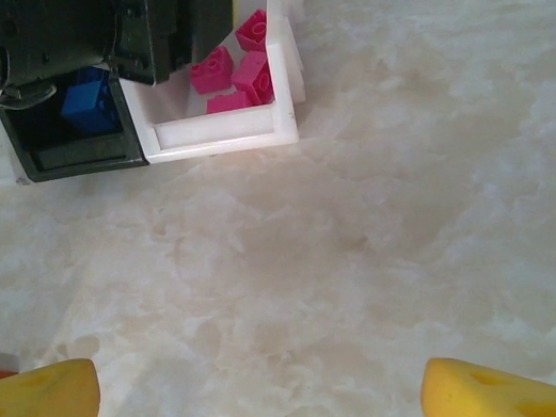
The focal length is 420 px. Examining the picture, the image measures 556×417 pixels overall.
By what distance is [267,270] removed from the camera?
0.940 feet

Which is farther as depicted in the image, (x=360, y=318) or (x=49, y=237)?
(x=49, y=237)

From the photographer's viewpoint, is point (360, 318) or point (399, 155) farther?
point (399, 155)

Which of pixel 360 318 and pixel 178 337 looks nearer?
pixel 360 318

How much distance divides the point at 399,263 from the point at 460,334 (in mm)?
52

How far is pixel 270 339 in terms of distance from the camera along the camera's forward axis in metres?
0.27

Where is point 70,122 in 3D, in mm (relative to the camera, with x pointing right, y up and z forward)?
(-192, 80, 382)

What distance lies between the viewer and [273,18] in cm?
27.8

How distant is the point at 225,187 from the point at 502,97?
0.20 m

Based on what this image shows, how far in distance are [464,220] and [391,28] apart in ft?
0.58

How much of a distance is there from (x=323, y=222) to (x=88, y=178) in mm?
228

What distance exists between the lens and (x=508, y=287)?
23.9 cm

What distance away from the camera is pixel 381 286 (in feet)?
0.85

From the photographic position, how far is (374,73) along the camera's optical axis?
13.10 inches

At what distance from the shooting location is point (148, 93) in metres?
0.32

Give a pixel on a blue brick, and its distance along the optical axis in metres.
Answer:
(85, 102), 0.370 metres

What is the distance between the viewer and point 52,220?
370mm

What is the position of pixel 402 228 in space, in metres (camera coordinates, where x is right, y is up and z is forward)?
(0.079, -0.013, 0.272)
